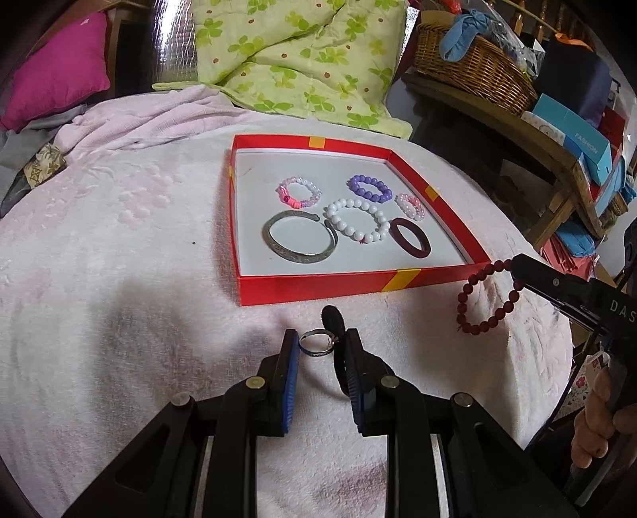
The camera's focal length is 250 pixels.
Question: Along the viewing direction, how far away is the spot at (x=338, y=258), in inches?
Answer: About 8.2 in

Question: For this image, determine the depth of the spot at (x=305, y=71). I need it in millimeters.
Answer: About 589 mm

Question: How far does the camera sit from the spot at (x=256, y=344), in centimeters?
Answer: About 14.9 cm

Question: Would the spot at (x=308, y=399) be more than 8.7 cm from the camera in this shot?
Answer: Yes

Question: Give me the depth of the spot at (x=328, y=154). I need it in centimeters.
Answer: About 35.1 cm

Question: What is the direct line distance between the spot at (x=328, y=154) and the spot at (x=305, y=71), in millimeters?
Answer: About 524 mm

